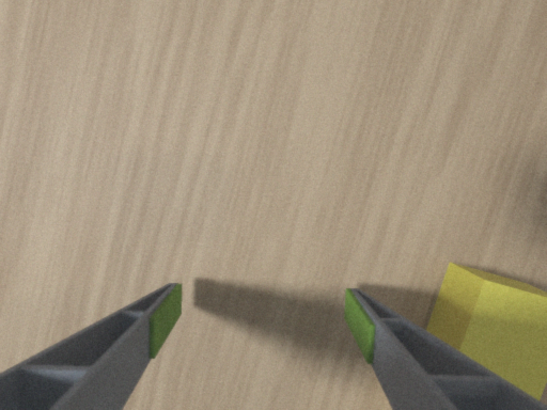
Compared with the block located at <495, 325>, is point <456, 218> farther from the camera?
yep
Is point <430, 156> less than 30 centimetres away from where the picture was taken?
yep
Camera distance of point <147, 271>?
~14.2 centimetres
